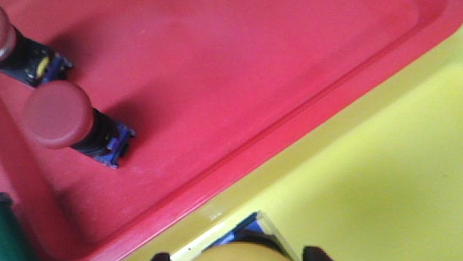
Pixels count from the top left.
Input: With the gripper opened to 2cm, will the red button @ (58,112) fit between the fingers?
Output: nope
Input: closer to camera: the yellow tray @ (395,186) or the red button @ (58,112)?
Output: the red button
